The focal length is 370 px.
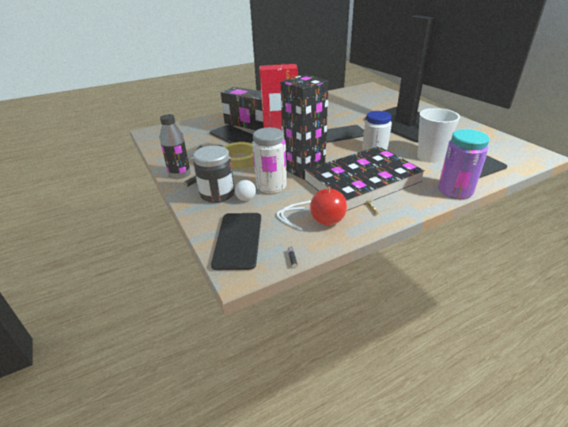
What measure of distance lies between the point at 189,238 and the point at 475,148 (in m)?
0.560

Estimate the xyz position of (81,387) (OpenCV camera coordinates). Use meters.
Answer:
(-0.753, 0.647, 1.388)

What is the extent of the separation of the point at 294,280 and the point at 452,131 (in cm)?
52.9

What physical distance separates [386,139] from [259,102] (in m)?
0.355

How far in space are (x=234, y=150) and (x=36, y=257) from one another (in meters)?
1.623

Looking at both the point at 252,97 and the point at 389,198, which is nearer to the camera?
the point at 389,198

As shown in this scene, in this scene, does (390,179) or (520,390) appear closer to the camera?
(390,179)

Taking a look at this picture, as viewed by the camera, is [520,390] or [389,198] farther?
[520,390]

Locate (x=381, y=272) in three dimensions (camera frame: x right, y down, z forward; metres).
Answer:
(0.483, 0.294, 1.824)

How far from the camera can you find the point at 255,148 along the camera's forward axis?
748 mm

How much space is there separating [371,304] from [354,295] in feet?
0.282

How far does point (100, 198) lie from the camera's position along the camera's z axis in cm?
246.5

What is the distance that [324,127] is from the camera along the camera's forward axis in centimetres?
81.9

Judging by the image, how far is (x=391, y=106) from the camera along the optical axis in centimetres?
121.6

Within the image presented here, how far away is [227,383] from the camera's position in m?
1.378

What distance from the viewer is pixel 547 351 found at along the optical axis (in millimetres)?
1437

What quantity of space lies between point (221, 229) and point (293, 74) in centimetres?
45.8

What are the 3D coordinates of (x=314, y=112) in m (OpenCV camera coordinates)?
(0.063, -0.208, 0.778)

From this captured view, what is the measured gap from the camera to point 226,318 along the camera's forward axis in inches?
64.13

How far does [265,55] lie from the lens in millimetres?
2741

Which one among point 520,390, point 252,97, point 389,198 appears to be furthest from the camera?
point 520,390

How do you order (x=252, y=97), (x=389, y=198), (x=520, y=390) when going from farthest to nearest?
(x=520, y=390)
(x=252, y=97)
(x=389, y=198)

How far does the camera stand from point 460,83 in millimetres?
912
